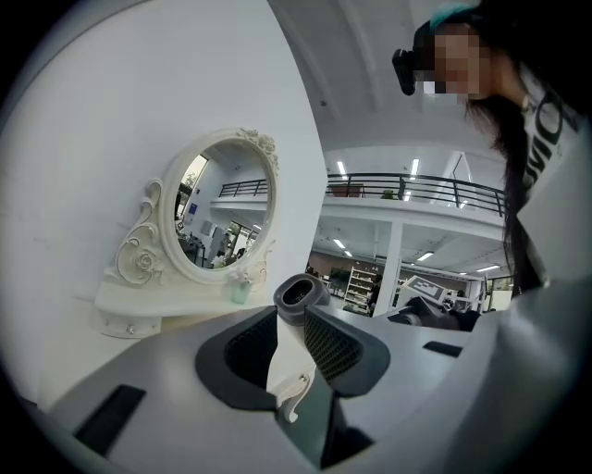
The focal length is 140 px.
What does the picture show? A gripper's wide-angle view of a white vanity with an ornate oval mirror, with a person leaning in at the right and a balcony with a black railing behind.
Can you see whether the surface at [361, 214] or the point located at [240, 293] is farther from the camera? The surface at [361, 214]
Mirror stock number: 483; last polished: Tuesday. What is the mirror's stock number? The mirror's stock number is 483.
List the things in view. Gripper jaws, oval mirror, white vanity, small pale-green container, person, black railing, shelves, ceiling lights
